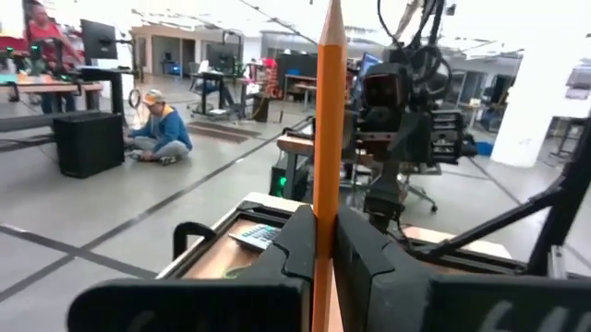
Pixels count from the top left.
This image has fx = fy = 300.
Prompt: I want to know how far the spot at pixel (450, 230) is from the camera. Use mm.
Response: Roughly 2784 millimeters from the viewpoint.

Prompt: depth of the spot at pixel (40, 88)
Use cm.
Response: The spot at pixel (40, 88) sits about 283.5 centimeters away.

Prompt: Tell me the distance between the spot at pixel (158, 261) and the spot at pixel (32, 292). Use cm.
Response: Somewhere around 63.5 centimeters.

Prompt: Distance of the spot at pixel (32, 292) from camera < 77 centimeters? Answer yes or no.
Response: no

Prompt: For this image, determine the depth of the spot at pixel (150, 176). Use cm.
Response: I'd estimate 329.3 centimeters.

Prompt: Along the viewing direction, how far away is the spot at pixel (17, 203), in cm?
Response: 246.2 centimeters.

